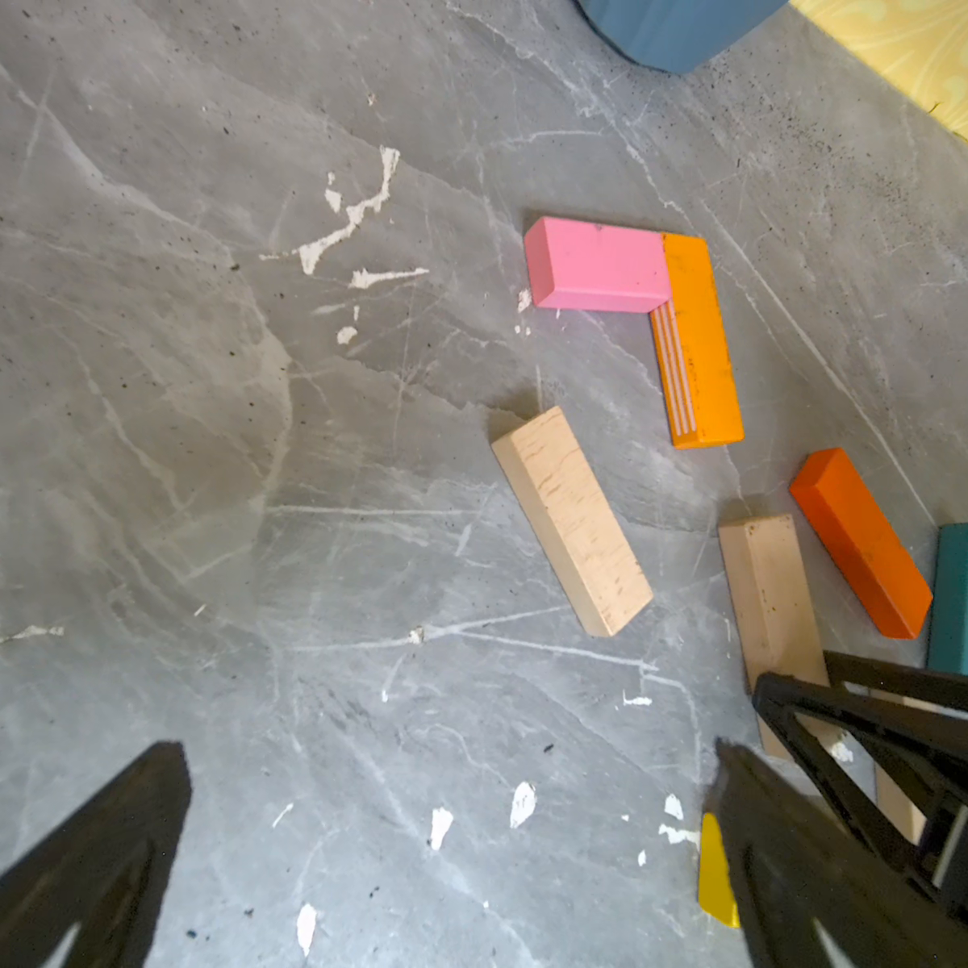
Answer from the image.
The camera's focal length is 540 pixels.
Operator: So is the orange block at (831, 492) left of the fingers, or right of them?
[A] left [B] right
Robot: [B]
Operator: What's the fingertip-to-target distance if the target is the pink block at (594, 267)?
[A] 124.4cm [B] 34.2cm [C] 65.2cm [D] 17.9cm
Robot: [D]
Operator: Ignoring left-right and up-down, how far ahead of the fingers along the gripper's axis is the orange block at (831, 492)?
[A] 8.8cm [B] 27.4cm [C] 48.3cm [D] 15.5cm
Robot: [D]
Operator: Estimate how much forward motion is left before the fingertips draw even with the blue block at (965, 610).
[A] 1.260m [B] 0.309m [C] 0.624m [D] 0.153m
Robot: [D]
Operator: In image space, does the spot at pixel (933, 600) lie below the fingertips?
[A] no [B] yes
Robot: [A]
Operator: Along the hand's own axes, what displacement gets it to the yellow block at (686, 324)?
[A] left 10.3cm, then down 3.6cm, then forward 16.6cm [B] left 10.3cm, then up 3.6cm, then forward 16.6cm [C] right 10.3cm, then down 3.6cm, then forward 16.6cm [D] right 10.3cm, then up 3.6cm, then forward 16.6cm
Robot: [D]
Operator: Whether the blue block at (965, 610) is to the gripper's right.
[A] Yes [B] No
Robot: [A]
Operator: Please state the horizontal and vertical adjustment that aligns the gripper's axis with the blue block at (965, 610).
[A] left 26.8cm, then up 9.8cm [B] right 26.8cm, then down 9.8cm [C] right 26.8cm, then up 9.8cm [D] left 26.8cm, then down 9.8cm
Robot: [B]
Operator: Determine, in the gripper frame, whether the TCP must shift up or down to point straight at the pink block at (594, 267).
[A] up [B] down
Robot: [A]
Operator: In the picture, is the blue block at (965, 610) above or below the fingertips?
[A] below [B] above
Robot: [B]
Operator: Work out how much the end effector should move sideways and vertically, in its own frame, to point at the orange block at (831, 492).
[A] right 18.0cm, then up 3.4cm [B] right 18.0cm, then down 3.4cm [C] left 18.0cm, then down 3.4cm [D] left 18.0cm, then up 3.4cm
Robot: [B]
